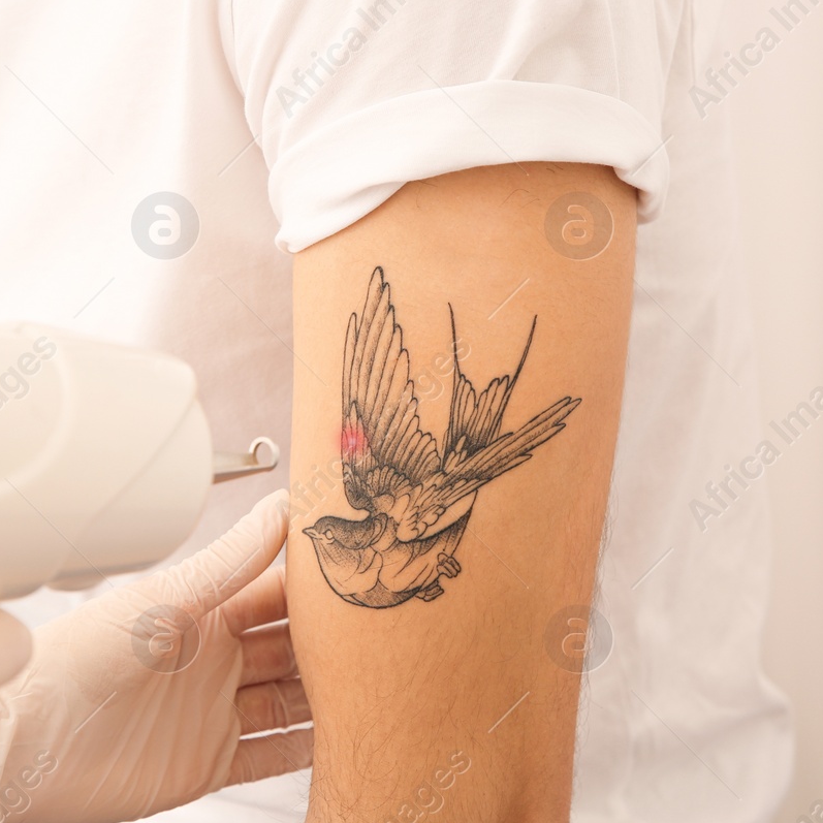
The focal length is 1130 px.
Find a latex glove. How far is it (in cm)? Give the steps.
Position in the image: (158, 689)
Endpoints: (9, 815), (281, 590)
Apparent size = √((281 - 9)² + (815 - 590)²) = 353 px
Real size ≈ 10.5 cm
Depth = focal length · real size / apparent size = 1130 · 10.5 / 353 = 33.6 cm
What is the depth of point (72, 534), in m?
0.235
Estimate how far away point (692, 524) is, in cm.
36.4
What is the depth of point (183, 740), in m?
0.344
